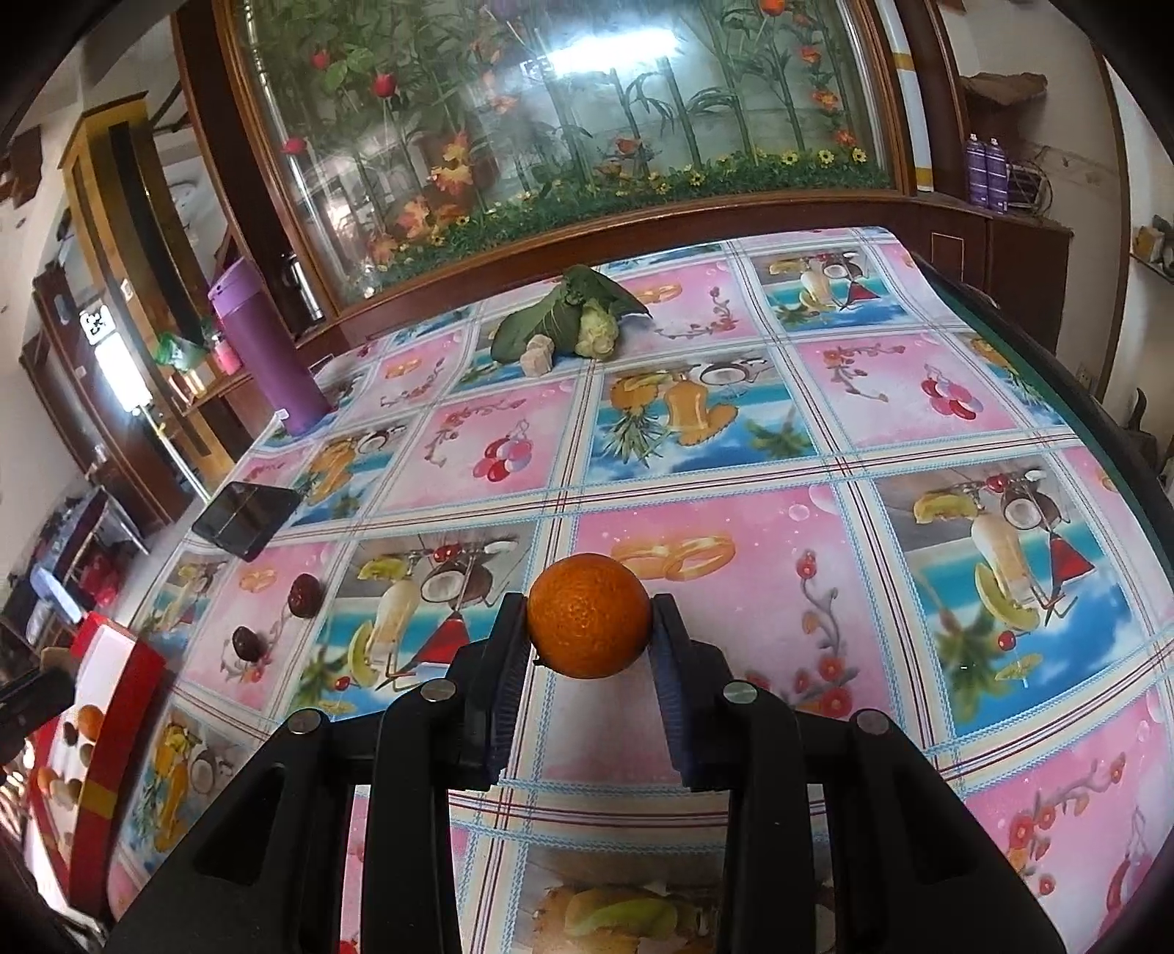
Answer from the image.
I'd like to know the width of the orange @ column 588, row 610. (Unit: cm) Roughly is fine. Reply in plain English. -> The estimated width of the orange @ column 588, row 610 is 3cm.
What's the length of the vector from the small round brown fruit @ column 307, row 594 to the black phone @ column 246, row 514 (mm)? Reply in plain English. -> As the crow flies, the small round brown fruit @ column 307, row 594 to the black phone @ column 246, row 514 is 183mm.
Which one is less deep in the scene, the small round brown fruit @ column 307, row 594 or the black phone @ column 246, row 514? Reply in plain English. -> The small round brown fruit @ column 307, row 594 and the black phone @ column 246, row 514 differ in depth, and the closer of them is the small round brown fruit.
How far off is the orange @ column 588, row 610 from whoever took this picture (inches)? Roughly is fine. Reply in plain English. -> Along the camera's viewing axis, the orange @ column 588, row 610 is 4in out.
